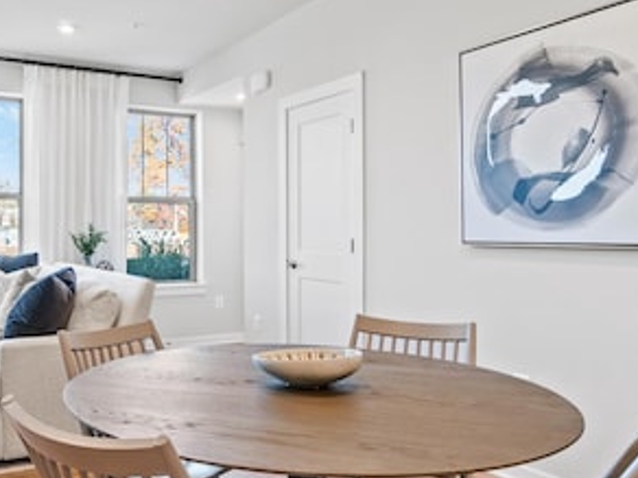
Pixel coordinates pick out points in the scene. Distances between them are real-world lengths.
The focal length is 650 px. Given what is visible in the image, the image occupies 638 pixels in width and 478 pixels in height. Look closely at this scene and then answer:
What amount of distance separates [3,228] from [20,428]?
4.75 meters

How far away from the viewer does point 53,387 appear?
9.70ft

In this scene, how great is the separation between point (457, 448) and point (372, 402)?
0.31 metres

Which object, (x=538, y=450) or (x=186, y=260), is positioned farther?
(x=186, y=260)

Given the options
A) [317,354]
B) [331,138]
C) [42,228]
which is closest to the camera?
[317,354]

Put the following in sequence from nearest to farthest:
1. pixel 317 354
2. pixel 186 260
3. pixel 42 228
pixel 317 354
pixel 42 228
pixel 186 260

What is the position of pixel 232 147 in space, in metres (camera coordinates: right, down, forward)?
(-0.91, -0.93, 6.53)

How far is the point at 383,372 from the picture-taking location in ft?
5.93

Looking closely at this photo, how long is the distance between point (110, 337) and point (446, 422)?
1.22m

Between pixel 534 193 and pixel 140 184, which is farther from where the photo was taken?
pixel 140 184

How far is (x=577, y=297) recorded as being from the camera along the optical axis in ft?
9.37

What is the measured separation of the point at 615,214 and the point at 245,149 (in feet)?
9.67

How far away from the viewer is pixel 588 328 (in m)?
2.82

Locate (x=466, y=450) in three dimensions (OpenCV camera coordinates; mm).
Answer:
(245, 370, 1190)

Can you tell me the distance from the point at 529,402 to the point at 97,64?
5128 mm

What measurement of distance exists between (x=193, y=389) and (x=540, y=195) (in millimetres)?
1906

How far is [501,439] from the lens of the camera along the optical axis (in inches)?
49.8

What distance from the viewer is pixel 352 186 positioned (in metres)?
3.91

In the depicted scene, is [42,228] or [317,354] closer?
[317,354]

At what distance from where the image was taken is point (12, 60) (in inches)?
204

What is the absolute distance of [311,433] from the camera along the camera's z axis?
4.06ft

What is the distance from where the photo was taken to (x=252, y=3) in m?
4.29

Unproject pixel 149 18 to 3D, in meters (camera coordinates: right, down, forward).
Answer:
(-1.22, -1.57, 4.47)
